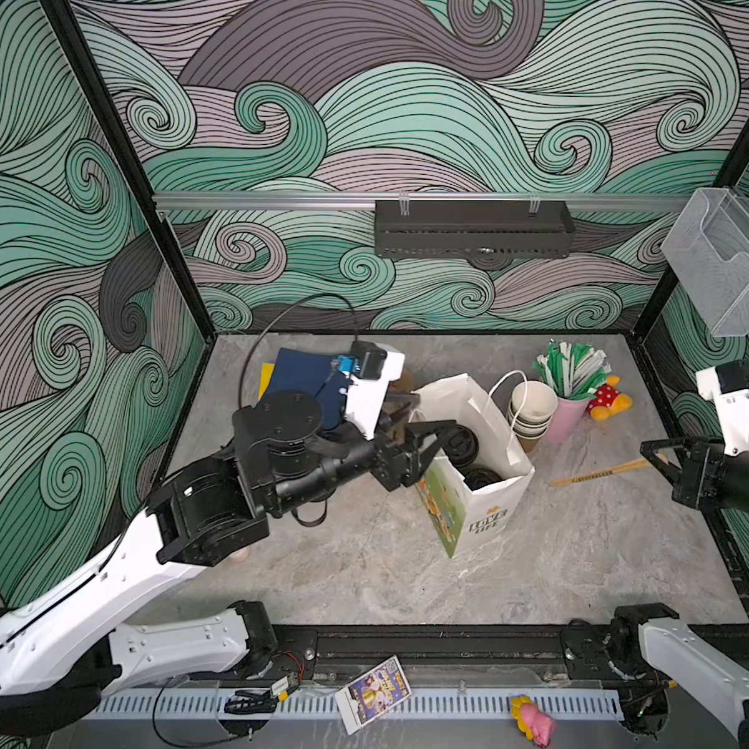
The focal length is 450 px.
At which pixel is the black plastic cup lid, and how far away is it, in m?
(487, 476), 0.825 m
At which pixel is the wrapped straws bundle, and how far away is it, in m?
(575, 372), 0.946 m
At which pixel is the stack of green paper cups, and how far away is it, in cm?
(532, 418), 87.2 cm
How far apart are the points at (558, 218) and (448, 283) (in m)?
0.307
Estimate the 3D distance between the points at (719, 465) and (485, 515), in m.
0.392
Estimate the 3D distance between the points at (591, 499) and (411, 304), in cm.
62.8
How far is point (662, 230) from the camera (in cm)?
104.1
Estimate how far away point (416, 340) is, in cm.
121.7
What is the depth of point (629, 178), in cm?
94.6
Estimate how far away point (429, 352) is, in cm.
119.5
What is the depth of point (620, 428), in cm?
104.9
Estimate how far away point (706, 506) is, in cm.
43.4
